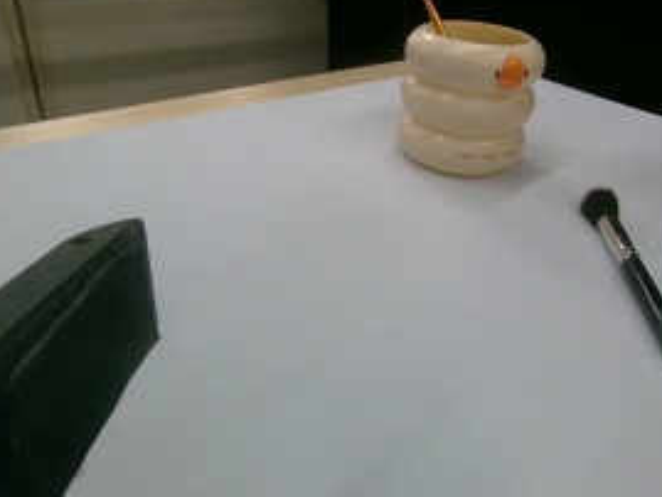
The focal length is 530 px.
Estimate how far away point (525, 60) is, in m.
0.36
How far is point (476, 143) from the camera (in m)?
0.38
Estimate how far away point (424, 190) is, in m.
0.38
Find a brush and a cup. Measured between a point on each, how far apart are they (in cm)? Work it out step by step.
Brush: at (599, 207), depth ≈ 34.9 cm
Cup: at (476, 70), depth ≈ 35.6 cm
Difference in the image plane ≈ 12.2 cm
Depth difference = 35.6 − 34.9 = 0.7 cm
Straight-line distance = √(difference in the image plane² + depth difference²) = √(12.2² + 0.7²) = 12.2 cm
